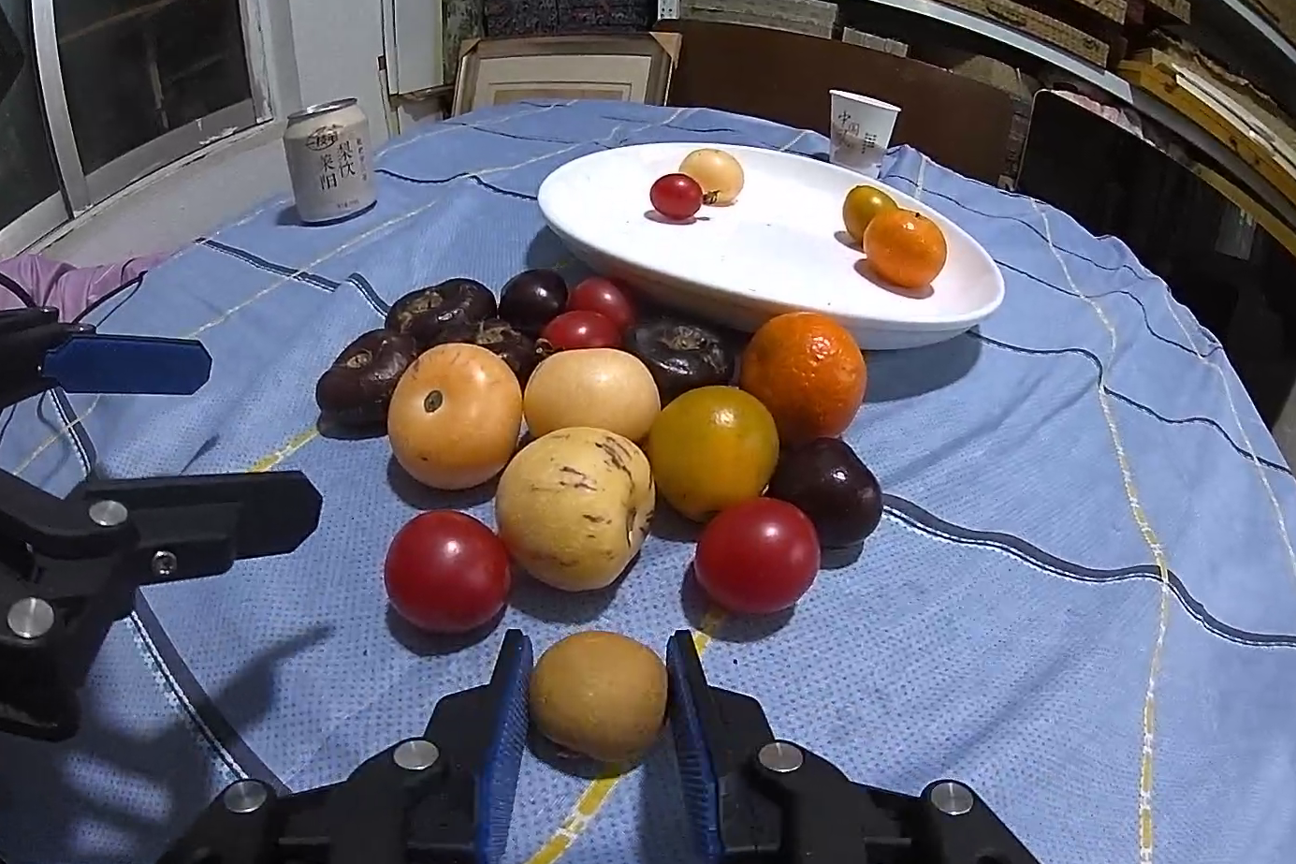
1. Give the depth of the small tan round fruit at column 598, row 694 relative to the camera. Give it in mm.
about 107 millimetres
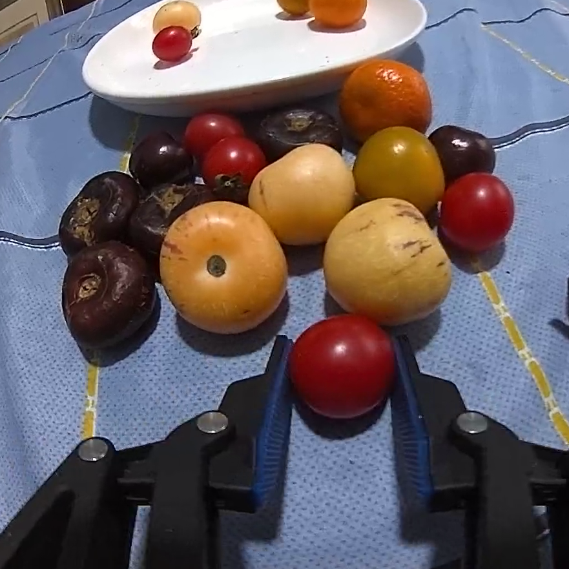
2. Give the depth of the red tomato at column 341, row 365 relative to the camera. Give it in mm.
about 102 millimetres
